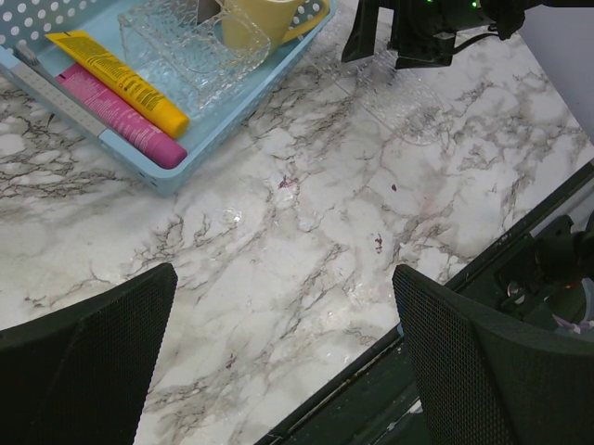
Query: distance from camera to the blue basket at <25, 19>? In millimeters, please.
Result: 327 mm
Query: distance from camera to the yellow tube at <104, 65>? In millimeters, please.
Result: 356 mm
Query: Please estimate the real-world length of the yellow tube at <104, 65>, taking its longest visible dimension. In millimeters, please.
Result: 152 mm
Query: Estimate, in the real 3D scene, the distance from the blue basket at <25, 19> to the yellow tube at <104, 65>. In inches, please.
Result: 2.7 in
